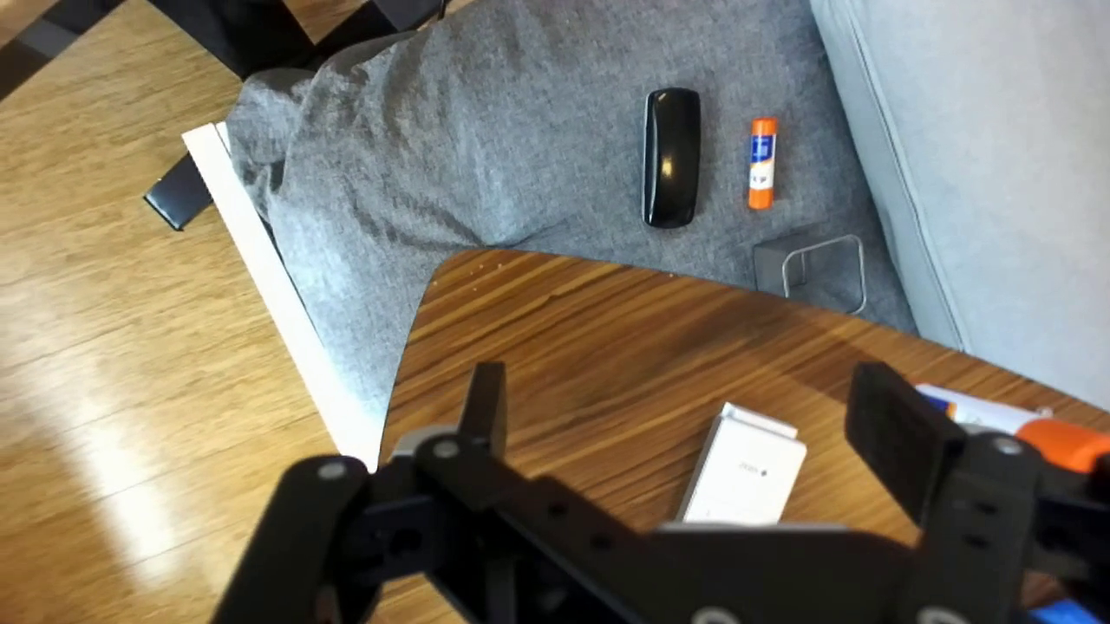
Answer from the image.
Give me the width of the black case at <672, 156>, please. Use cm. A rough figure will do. Close to 6 cm.
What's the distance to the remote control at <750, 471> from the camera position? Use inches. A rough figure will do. The remote control at <750, 471> sits about 11 in away.
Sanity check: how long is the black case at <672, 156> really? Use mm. Looks like 160 mm.
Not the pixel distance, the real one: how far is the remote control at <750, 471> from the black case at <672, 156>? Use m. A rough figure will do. Looks like 0.51 m.
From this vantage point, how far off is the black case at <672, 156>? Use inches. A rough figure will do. Estimated at 29 in.
